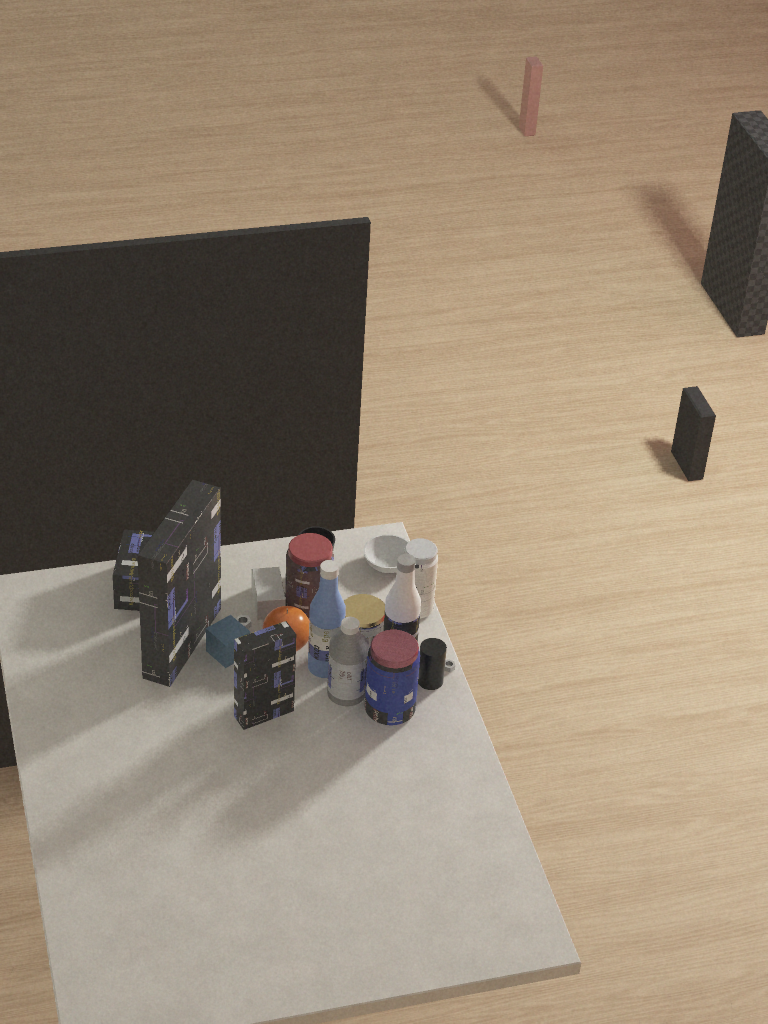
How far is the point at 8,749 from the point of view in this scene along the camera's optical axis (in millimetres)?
4329

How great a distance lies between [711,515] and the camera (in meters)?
5.148

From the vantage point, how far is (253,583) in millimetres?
3491

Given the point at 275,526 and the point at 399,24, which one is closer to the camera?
the point at 275,526

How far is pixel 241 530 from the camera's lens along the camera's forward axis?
4.090 metres

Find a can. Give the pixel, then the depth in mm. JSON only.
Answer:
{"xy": [366, 613], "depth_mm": 3445}

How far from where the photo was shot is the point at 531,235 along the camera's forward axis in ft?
20.140

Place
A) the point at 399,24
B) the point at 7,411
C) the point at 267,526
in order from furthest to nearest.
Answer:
the point at 399,24 > the point at 267,526 > the point at 7,411

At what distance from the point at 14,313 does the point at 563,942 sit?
5.002 ft

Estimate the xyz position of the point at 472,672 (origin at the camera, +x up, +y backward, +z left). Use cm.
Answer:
(-38.0, -466.2, -20.9)

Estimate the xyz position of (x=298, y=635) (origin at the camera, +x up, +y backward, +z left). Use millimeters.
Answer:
(-211, -3365, 146)

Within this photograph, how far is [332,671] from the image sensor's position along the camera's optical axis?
10.775 ft

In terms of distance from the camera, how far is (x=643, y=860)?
4253mm

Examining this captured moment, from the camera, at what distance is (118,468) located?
3901 mm

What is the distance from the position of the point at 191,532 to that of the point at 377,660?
36.9cm

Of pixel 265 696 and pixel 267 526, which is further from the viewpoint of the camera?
pixel 267 526

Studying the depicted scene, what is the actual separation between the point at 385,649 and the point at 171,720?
14.98 inches

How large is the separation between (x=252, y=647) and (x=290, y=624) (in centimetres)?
21.0
